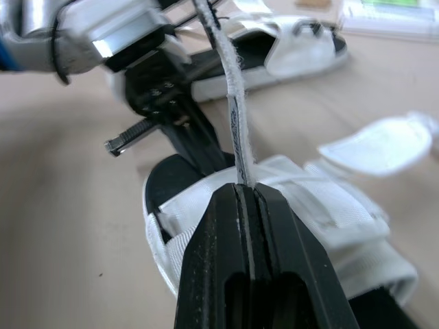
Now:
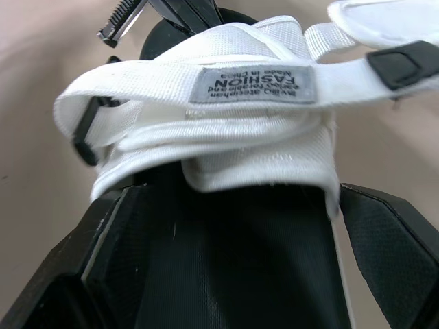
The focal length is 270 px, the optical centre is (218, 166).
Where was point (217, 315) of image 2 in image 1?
out of view
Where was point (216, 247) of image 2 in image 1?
out of view
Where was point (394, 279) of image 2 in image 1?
on the gripper
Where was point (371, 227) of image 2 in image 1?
on the gripper
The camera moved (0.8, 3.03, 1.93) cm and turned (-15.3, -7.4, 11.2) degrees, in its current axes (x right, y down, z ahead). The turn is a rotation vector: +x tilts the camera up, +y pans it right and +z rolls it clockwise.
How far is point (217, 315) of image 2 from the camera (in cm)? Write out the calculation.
Same point in image 1: out of view, so can't triangulate
Depth by eye ≈ 8.5 cm
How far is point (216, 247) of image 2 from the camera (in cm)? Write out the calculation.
Same point in image 1: out of view, so can't triangulate
Depth by eye ≈ 9.2 cm
